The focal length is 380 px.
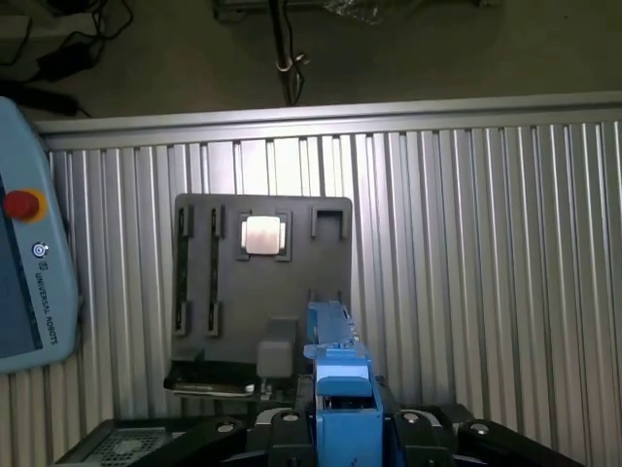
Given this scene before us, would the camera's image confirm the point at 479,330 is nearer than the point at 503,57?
Yes

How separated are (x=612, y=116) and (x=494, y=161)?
0.523 ft

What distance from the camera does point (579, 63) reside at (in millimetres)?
1283

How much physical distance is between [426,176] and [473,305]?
163 mm

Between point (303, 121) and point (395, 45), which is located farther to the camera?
point (395, 45)

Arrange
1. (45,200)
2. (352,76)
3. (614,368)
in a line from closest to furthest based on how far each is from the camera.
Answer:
1. (45,200)
2. (614,368)
3. (352,76)

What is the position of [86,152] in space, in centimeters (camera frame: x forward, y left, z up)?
(44.9, 26.6, 10.1)

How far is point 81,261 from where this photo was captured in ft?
1.46

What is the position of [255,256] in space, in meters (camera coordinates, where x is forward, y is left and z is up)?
(0.436, 0.063, -0.021)

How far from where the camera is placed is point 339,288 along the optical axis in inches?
17.28

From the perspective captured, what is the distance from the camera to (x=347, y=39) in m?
1.27

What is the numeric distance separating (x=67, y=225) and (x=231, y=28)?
3.645 feet

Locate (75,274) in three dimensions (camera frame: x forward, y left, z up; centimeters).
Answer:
(42.1, 26.1, -4.1)

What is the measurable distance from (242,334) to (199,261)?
9.6 centimetres

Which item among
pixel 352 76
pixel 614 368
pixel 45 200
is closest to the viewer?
pixel 45 200

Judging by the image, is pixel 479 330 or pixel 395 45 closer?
pixel 479 330

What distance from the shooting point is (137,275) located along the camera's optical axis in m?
0.44

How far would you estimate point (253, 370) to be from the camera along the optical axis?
40.3cm

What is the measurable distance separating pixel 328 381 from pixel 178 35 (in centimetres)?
147.5

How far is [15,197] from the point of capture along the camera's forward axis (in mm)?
390

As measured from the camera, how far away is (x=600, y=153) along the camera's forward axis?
46.1cm

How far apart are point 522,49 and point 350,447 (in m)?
1.55

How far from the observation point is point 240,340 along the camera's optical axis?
0.43 m
